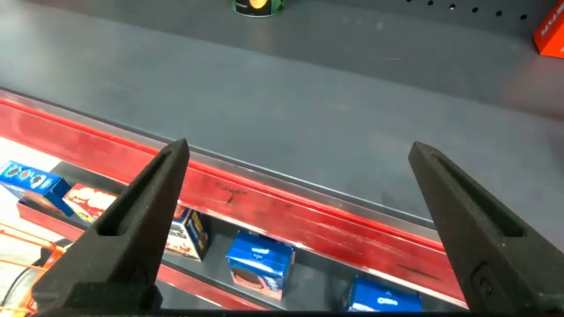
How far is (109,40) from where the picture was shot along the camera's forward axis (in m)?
0.282

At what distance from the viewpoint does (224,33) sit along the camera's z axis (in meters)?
0.294

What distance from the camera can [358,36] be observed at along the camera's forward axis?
11.69 inches

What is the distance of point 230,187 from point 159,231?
0.110 meters

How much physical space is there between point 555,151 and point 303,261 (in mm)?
400

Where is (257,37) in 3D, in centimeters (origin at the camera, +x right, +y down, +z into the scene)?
(-2.3, -12.2, 29.0)

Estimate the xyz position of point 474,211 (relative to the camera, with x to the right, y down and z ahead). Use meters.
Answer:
(0.057, 0.016, 0.084)

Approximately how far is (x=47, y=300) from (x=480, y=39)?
386 millimetres

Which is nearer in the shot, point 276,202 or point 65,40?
point 276,202

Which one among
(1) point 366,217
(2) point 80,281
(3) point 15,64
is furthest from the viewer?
(3) point 15,64

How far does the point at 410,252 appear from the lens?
0.173m

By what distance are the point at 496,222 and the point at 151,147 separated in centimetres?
20.2

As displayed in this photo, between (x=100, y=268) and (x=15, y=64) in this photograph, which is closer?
(x=100, y=268)

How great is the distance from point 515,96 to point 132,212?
295 millimetres

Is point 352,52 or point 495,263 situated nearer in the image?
point 495,263

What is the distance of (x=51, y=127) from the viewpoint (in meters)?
0.227

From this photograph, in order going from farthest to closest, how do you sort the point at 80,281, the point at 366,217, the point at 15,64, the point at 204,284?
the point at 204,284, the point at 15,64, the point at 366,217, the point at 80,281

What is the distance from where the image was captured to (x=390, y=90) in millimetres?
241

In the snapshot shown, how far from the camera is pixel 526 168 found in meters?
0.193

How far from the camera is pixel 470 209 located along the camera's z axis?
0.085 meters

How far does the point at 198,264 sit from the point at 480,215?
49.1cm

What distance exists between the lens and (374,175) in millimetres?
187

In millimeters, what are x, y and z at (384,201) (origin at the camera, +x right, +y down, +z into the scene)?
(63, 26, 176)
